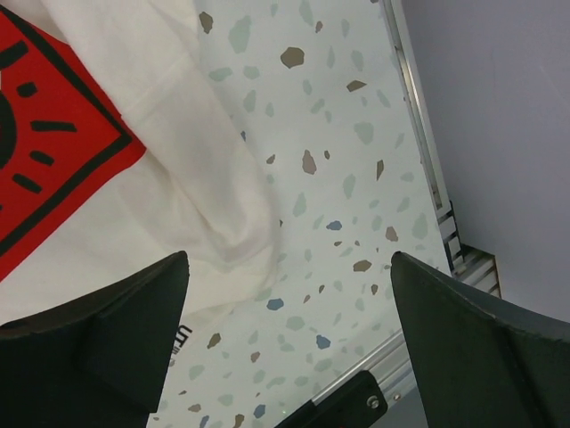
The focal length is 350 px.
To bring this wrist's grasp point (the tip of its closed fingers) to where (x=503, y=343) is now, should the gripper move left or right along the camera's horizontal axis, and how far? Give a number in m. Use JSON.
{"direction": "right", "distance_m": 0.045}

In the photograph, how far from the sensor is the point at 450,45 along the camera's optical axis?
30.3 cm

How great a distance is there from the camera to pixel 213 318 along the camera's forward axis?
0.884 ft

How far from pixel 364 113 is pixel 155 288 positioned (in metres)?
0.237

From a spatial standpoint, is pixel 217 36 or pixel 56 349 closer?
pixel 56 349

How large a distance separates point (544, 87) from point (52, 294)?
0.381 metres

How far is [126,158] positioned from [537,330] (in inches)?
8.81

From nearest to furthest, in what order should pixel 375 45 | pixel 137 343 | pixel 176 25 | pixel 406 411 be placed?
1. pixel 137 343
2. pixel 176 25
3. pixel 375 45
4. pixel 406 411

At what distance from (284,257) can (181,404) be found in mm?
154

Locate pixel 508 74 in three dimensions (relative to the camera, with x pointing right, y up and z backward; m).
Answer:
(0.172, 0.115, -0.276)

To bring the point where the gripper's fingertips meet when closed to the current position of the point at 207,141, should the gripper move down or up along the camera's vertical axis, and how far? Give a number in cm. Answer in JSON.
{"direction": "up", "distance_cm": 6.9}

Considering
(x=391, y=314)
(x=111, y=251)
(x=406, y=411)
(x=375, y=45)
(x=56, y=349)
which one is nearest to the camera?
(x=56, y=349)

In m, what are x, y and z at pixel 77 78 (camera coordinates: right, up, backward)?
(-0.120, 0.078, -0.192)

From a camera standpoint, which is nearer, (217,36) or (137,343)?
(137,343)

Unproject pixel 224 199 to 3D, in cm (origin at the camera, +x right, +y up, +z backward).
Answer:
(-4.8, 1.4, -24.9)

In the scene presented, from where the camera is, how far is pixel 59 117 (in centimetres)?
20.0

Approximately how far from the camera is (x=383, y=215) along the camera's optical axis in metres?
0.333

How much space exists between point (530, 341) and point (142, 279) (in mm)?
102

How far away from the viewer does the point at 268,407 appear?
13.36 inches

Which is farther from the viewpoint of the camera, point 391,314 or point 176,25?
point 391,314

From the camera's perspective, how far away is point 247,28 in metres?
0.238

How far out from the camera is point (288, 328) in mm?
323

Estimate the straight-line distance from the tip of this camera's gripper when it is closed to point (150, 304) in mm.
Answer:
60

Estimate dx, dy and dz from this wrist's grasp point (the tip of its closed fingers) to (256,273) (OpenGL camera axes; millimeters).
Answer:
(-25, -22, -109)

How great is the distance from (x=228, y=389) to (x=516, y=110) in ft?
1.132

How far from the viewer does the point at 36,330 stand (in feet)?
0.224

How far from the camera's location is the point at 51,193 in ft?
0.709
